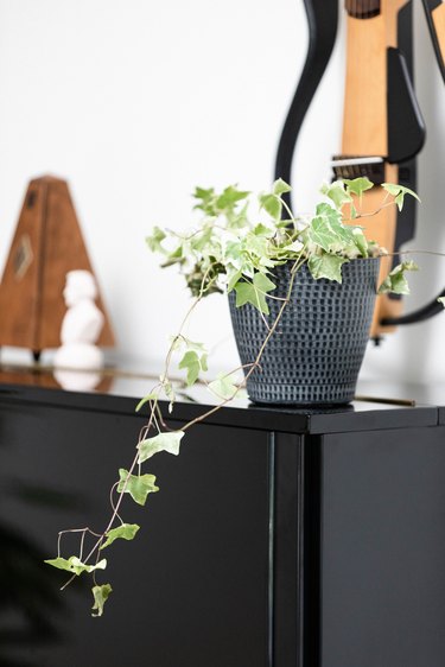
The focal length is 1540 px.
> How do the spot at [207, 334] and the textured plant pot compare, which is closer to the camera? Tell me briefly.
Going with the textured plant pot.
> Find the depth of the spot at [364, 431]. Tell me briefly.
1.44m or so.
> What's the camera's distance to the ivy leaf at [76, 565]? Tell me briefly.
Maybe 1.45m.
